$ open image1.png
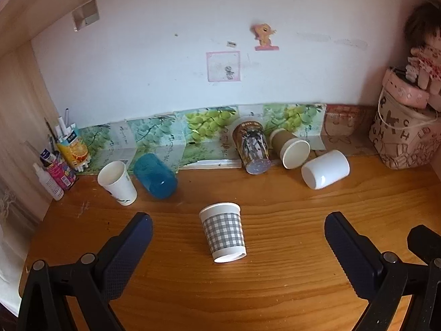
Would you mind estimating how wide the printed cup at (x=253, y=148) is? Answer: Approximately 6.6 cm.
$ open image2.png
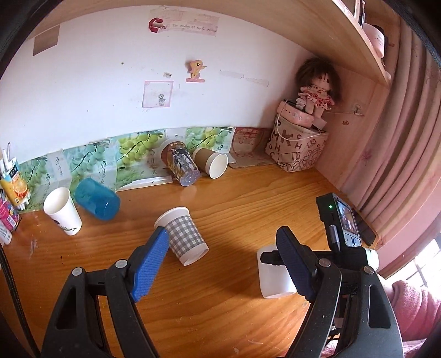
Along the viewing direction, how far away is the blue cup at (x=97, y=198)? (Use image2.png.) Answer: 28.0 cm, roughly.
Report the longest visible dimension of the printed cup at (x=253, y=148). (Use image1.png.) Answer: 12.6 cm.
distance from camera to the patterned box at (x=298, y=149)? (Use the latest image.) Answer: The depth is 51.3 cm.
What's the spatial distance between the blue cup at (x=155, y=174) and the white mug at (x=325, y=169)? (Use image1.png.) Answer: The distance is about 35.3 cm.
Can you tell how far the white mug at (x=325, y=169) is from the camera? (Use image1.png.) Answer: 39.0 cm.
